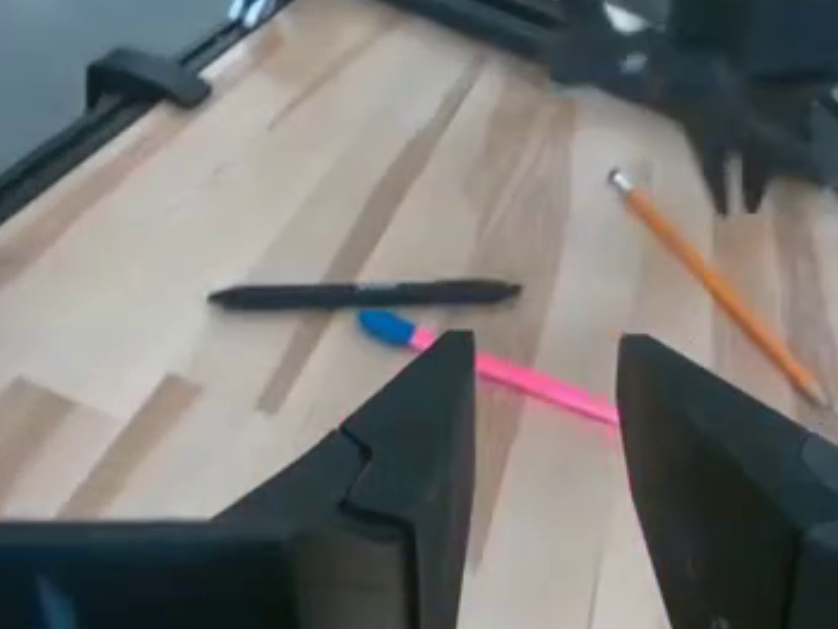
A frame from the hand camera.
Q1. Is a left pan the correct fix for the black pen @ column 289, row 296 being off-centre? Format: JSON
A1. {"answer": "yes"}

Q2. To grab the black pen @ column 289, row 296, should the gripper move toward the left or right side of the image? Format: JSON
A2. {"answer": "left"}

